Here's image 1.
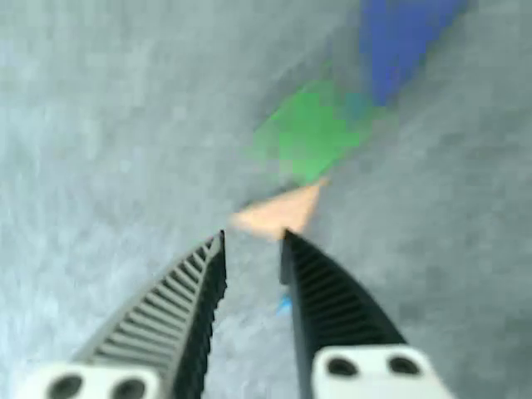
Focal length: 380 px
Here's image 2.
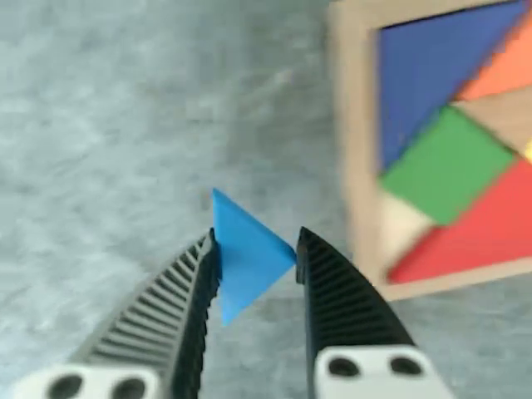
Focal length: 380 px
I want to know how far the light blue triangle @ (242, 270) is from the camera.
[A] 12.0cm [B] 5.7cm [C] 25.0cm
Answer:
[A]
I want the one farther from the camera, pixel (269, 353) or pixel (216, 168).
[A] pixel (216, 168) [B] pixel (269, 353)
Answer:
[B]
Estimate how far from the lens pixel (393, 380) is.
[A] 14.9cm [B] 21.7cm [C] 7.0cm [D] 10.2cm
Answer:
[C]
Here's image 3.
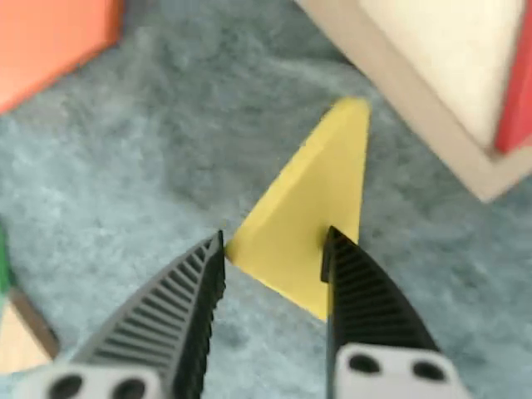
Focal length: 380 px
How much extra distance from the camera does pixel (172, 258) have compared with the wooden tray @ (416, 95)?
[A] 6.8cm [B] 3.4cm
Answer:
[B]
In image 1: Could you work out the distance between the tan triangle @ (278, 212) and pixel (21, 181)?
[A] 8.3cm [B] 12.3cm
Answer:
[B]
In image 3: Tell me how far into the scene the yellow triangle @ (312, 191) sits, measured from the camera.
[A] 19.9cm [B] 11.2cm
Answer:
[B]
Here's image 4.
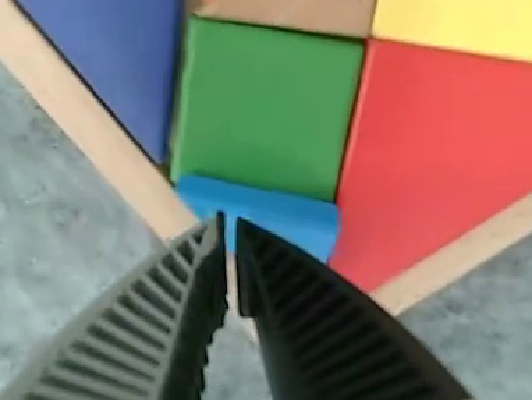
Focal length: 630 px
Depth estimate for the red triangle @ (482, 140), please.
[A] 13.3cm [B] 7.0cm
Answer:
[A]
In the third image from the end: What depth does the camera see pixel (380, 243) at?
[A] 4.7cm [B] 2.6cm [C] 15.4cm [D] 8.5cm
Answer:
[C]
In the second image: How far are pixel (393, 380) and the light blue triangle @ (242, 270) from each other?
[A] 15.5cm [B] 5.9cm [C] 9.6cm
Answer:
[B]
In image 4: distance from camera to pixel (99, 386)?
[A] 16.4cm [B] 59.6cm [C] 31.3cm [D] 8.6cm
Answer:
[D]
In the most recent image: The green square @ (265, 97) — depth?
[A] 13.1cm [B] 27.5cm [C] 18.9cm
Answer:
[A]
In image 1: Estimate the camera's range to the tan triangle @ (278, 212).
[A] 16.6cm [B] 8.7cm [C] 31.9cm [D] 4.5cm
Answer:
[A]
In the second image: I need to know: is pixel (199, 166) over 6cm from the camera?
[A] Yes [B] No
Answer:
[A]
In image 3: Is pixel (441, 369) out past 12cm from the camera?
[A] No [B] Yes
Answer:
[A]
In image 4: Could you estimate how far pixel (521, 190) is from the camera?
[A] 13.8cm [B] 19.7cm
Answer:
[A]
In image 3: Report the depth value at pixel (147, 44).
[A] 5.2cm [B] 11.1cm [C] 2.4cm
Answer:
[B]
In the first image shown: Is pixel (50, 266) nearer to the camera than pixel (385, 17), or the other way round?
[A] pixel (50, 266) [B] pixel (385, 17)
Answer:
[B]
